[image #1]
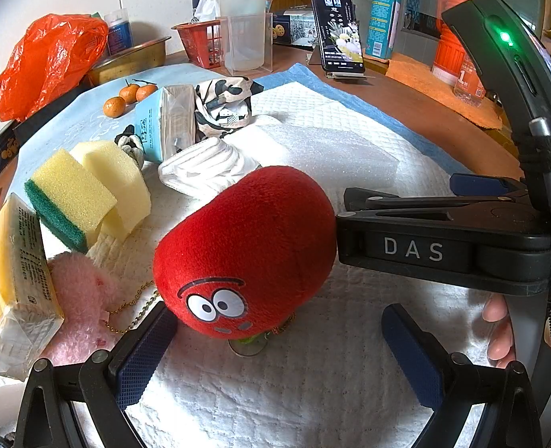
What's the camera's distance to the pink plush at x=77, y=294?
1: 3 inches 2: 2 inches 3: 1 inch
1: 3 inches
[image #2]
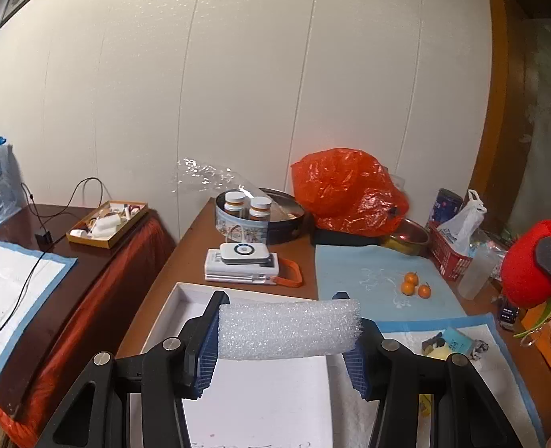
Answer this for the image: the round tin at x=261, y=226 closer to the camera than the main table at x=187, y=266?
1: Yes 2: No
2: No
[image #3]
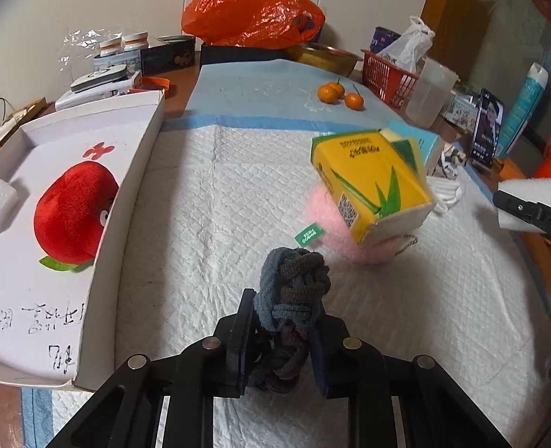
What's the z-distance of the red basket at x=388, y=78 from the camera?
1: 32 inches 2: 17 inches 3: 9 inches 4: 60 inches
2: 17 inches
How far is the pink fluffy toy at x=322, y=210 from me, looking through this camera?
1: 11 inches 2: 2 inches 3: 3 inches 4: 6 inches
4: 6 inches
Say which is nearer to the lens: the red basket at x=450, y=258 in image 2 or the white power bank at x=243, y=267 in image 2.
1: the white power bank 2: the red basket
1: the white power bank
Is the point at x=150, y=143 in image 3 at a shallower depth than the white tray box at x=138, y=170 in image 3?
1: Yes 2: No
2: No
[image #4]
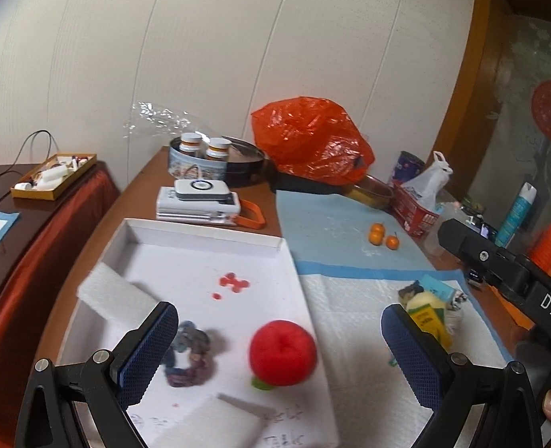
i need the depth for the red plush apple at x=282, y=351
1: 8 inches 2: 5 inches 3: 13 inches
1: 8 inches
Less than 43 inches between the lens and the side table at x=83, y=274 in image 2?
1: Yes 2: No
1: Yes
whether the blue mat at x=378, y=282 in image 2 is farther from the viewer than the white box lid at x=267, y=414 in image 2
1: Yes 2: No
1: Yes
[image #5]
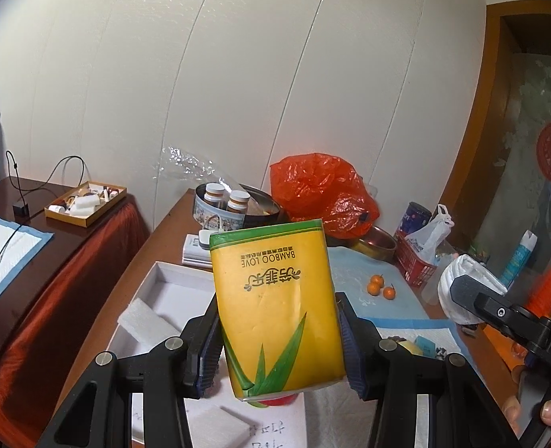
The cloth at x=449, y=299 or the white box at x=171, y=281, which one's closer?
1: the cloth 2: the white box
1: the cloth
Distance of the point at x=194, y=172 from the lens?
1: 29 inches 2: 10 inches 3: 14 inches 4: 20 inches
1: 29 inches
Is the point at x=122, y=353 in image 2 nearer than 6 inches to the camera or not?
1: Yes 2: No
2: No
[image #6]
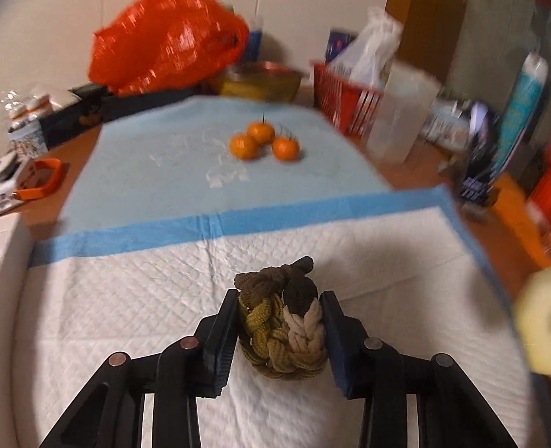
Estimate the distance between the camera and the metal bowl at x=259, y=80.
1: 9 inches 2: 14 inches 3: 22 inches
2: 14 inches
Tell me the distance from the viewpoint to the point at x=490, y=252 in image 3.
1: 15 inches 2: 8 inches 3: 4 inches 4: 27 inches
2: 8 inches
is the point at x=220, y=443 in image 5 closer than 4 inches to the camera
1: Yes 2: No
2: No
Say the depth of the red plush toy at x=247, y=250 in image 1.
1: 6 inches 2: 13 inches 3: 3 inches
3: 3 inches
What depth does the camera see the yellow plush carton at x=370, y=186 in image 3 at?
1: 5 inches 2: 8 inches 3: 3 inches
1: 5 inches
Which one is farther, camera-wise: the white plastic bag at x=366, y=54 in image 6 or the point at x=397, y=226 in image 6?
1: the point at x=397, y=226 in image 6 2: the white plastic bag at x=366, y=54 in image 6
2: the white plastic bag at x=366, y=54 in image 6
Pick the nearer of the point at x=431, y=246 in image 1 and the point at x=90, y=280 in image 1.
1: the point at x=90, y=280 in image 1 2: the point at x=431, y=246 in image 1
2: the point at x=431, y=246 in image 1
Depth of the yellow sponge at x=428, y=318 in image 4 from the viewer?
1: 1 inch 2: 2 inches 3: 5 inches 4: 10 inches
4: 10 inches
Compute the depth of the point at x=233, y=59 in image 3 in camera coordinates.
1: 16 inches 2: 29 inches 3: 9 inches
1: 16 inches
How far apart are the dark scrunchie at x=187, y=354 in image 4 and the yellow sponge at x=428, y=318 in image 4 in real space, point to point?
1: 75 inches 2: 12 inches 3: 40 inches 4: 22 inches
2: 12 inches
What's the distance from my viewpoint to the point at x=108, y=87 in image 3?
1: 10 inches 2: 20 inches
1: 10 inches
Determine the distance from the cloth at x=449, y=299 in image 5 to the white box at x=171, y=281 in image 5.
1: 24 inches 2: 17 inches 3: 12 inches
2: 17 inches
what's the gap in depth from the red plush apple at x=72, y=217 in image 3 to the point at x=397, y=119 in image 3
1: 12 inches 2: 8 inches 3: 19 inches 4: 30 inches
1: 12 inches
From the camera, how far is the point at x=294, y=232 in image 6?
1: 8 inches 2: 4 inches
1: 8 inches
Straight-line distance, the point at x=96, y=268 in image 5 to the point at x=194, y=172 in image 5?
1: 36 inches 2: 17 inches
2: 17 inches
